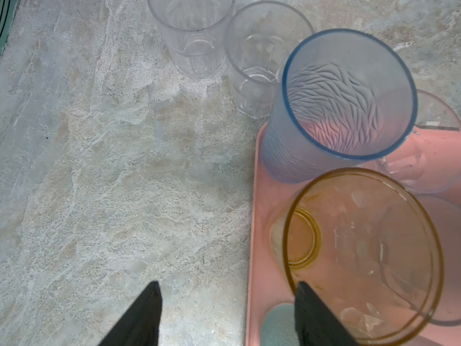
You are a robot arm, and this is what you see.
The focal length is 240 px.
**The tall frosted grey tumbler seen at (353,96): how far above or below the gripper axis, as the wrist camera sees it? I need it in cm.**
Up by 4.2cm.

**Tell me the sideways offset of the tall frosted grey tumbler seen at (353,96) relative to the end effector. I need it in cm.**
Right by 9.7cm.

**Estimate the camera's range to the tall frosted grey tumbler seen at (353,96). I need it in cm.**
18.4cm.

